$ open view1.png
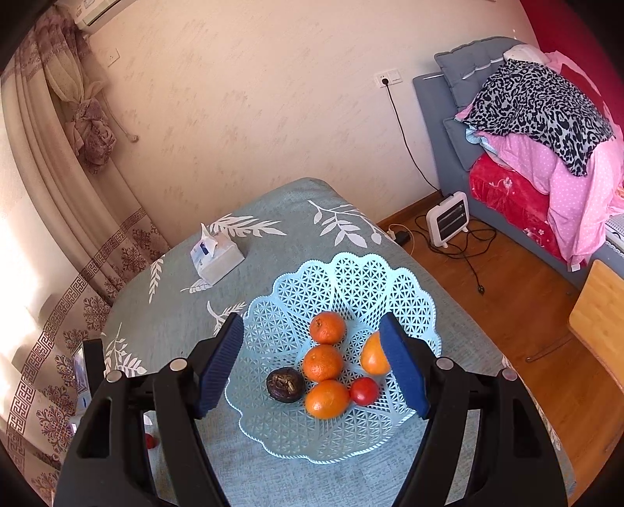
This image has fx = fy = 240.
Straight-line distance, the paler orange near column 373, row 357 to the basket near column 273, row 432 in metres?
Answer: about 0.116m
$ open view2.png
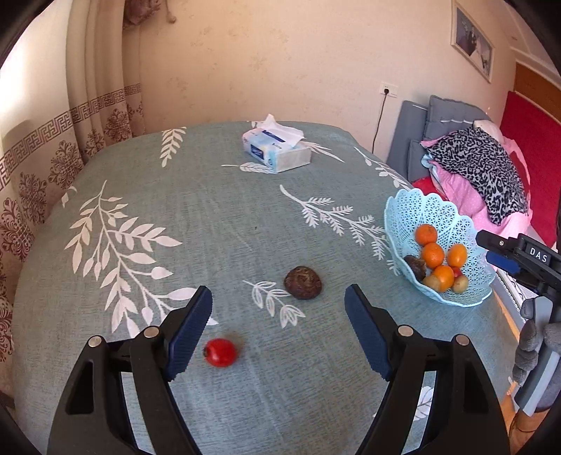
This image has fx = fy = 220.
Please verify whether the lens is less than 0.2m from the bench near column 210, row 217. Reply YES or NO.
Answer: NO
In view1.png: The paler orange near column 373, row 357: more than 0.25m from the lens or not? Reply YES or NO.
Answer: NO
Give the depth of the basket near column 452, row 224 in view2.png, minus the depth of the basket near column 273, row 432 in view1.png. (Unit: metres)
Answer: 0.120m
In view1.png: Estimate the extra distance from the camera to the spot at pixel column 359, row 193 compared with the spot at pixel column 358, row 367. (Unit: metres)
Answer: about 1.144m
